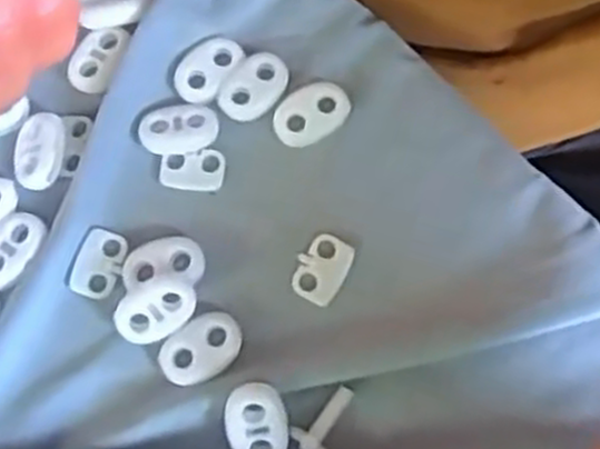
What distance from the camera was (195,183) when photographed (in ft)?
0.775

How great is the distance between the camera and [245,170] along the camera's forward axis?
236 mm

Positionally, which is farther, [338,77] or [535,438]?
[338,77]

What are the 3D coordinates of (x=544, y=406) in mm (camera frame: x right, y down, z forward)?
(62, 46, 218)

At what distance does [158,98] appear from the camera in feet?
0.784

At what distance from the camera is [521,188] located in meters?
0.233

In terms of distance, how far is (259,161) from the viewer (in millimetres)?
236

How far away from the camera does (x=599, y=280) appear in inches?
8.87

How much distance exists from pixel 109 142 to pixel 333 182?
64mm

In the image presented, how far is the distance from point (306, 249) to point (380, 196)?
0.025 meters

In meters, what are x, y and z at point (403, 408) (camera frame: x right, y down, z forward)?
(0.026, 0.047, 0.219)

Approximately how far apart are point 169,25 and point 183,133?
3.3cm

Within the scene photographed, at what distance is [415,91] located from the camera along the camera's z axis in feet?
0.779

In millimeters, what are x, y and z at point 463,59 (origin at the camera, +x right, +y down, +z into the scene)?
(53, -54, 268)

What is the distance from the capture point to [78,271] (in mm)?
230

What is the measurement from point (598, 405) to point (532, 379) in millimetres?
17

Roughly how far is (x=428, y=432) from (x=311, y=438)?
0.030 m

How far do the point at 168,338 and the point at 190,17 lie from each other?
92 mm

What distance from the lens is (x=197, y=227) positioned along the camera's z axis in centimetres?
23.3

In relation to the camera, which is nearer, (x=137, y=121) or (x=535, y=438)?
(x=535, y=438)
